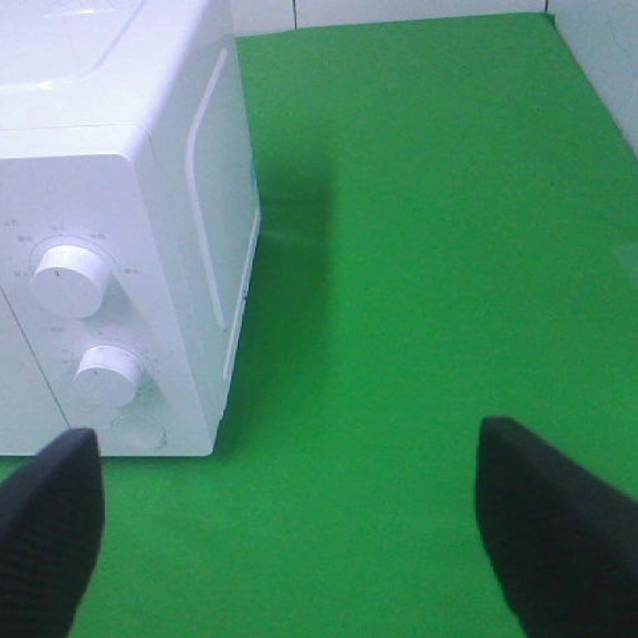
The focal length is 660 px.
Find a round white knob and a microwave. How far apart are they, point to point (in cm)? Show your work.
Round white knob: pixel (71, 279), depth ≈ 32.9 cm
Microwave: pixel (59, 215), depth ≈ 32.2 cm
Offset in the image plane ≈ 3.1 cm
Depth offset = 32.9 - 32.2 = 0.7 cm
Total distance = sqrt(offset in the image plane^2 + depth offset^2) = sqrt(3.1^2 + 0.7^2) = 3.2 cm
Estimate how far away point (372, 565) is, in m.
0.40
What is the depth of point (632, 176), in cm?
66.2
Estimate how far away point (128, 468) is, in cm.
46.7
